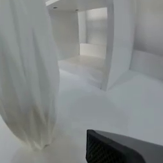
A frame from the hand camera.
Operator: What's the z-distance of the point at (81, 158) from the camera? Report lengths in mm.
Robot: Approx. 109 mm
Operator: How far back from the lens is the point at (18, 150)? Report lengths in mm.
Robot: Approx. 99 mm
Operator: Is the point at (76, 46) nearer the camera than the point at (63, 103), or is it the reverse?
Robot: The point at (63, 103)
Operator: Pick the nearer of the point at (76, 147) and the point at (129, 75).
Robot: The point at (76, 147)
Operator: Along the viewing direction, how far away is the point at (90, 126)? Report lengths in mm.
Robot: Approx. 155 mm
